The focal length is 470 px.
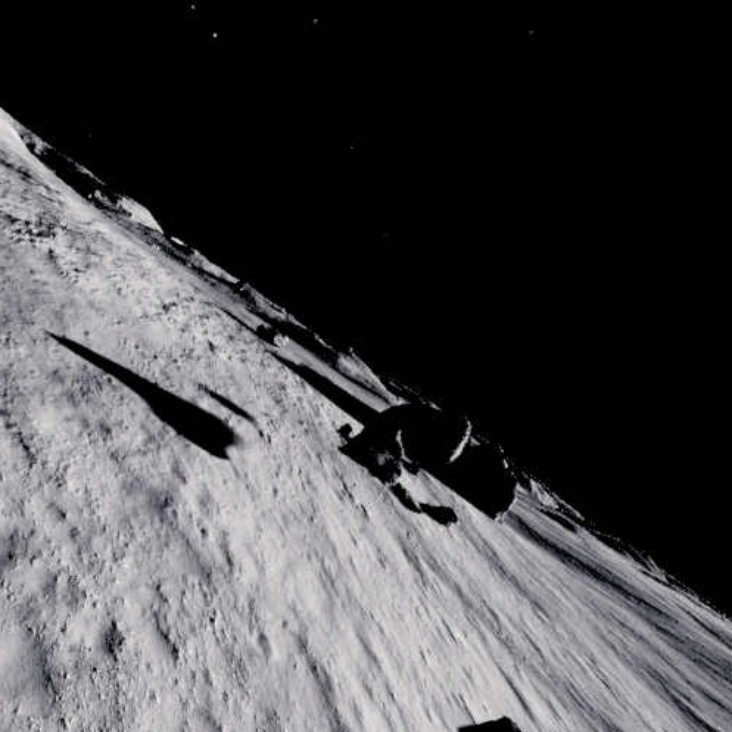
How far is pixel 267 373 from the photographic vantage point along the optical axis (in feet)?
95.8

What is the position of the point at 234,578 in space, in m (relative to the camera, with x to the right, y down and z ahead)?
(-2.90, 4.61, 10.39)

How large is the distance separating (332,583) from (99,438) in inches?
304

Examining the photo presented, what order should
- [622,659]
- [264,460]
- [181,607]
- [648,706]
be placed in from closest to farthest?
[181,607]
[264,460]
[648,706]
[622,659]

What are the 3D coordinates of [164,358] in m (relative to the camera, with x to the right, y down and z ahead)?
(-7.97, -0.30, 17.93)

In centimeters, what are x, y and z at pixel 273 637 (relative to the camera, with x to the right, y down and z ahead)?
(-195, 553, 990)

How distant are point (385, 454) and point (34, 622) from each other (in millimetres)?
14915

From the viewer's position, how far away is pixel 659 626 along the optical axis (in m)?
73.4

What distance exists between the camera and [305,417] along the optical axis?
92.1 ft

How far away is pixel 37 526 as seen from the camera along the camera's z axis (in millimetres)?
7218

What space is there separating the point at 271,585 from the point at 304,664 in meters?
1.89

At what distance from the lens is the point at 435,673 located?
1481 centimetres

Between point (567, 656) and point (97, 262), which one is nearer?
point (97, 262)

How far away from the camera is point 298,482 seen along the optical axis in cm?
1850

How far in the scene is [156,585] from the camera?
27.4ft

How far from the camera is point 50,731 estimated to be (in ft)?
17.5

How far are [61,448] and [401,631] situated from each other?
11478 mm

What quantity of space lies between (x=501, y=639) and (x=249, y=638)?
18.0m

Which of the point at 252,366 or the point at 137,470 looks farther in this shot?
the point at 252,366

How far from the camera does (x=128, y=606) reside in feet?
24.7

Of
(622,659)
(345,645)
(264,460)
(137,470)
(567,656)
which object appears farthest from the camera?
(622,659)

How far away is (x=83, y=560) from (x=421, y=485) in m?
35.4
